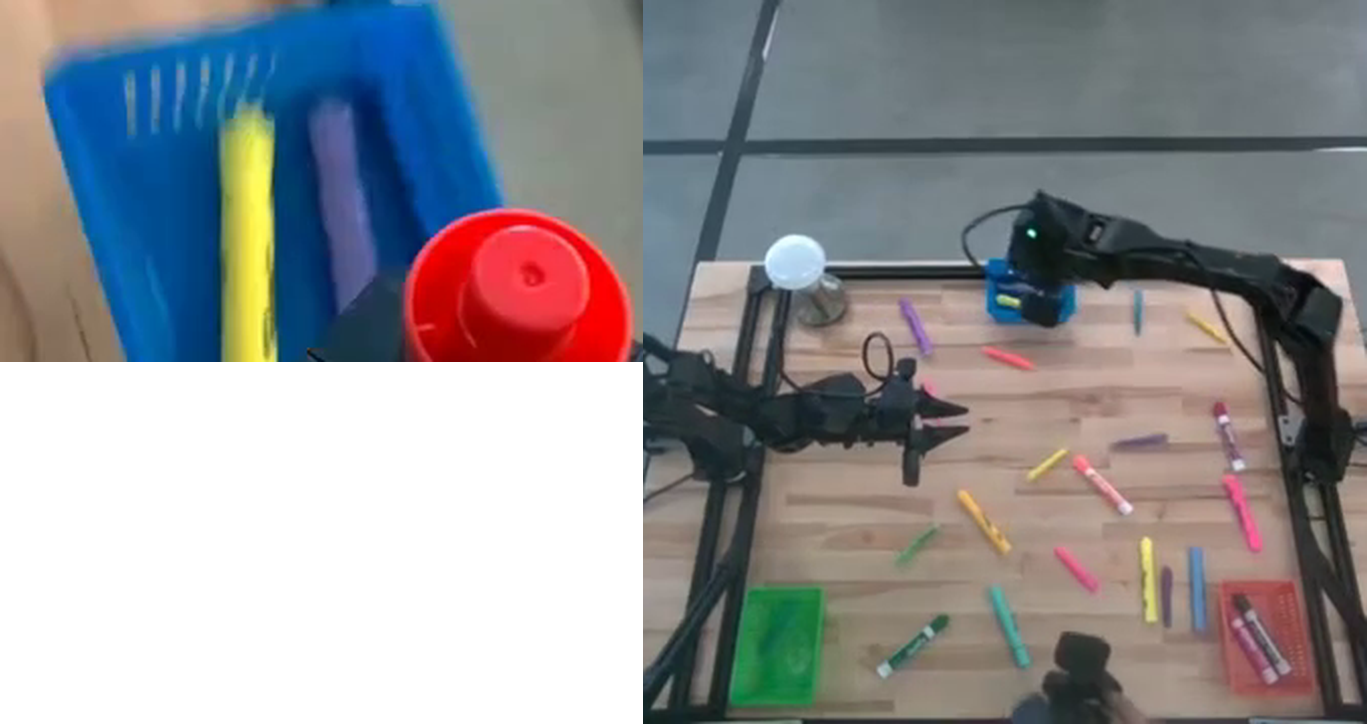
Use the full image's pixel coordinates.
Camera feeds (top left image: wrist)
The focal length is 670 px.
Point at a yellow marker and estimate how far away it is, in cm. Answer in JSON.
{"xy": [246, 263], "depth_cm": 21.3}
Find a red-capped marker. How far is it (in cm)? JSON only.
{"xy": [519, 315], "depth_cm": 6.1}
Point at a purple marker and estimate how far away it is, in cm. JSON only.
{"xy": [340, 203], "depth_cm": 23.0}
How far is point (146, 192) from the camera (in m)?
0.214
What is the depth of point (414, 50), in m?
0.212
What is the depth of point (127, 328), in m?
0.160
